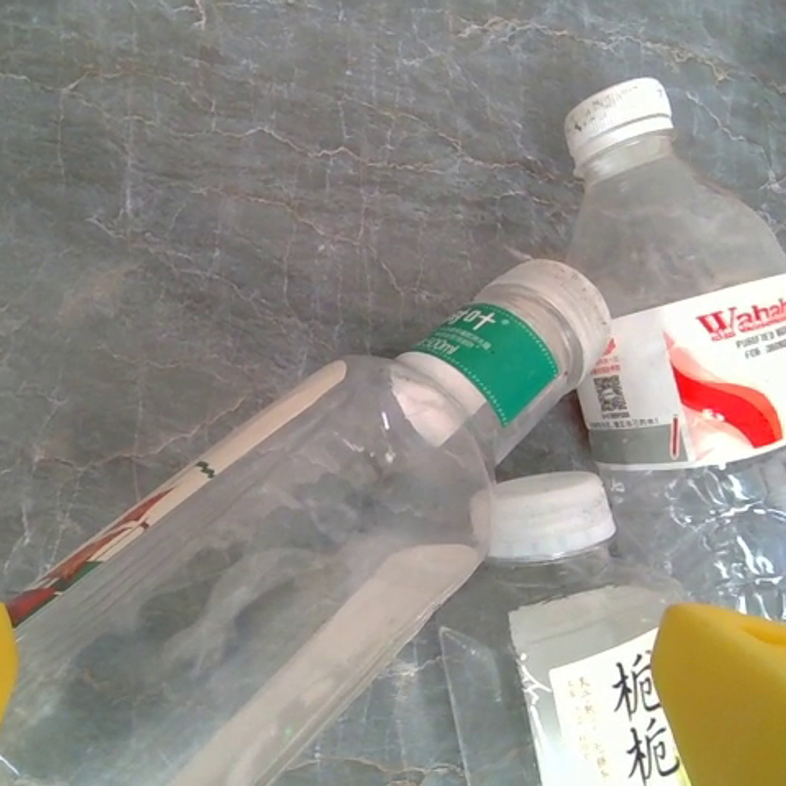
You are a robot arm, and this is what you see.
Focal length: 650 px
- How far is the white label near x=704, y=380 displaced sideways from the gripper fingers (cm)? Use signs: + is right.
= 10.7
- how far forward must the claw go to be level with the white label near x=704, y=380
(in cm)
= 10.1
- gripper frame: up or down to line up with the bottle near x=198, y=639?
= down
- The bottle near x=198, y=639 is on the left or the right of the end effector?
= left
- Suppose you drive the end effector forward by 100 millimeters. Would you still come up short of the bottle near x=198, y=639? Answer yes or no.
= no
